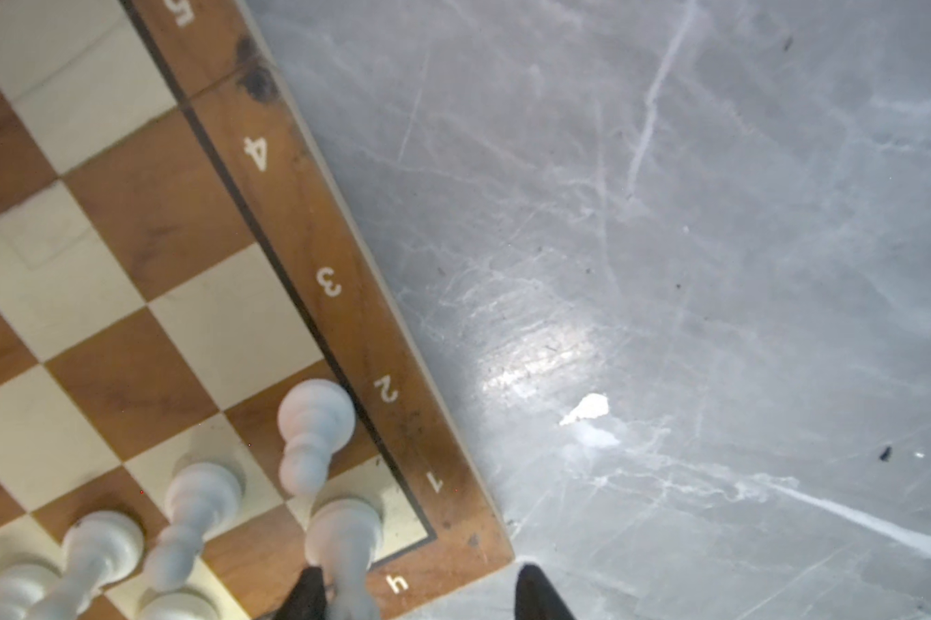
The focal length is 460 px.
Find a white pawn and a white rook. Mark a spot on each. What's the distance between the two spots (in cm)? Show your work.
White pawn: pixel (312, 427), depth: about 9.0 cm
White rook: pixel (345, 546), depth: about 9.7 cm
Gap across the image: about 2.6 cm
Depth gap = 9.7 - 9.0 = 0.7 cm
Total distance = sqrt(gap across the image^2 + depth gap^2) = sqrt(2.6^2 + 0.7^2) = 2.7 cm
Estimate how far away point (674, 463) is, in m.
0.132
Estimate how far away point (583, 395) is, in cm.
12.3
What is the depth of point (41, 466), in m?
0.101
